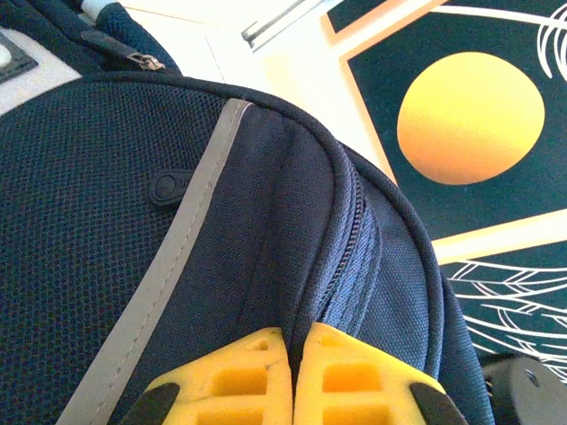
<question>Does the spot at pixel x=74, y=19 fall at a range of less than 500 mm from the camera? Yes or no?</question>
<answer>yes</answer>
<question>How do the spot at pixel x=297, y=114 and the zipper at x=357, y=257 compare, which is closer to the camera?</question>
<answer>That would be the zipper at x=357, y=257.</answer>
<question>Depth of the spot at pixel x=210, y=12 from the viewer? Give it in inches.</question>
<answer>Looks like 17.7 in.</answer>
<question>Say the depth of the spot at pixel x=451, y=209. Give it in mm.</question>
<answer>I'd estimate 529 mm.</answer>
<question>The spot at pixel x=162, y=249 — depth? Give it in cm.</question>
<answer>Estimated at 12.1 cm.</answer>
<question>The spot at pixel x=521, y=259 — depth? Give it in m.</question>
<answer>Roughly 0.503 m.</answer>
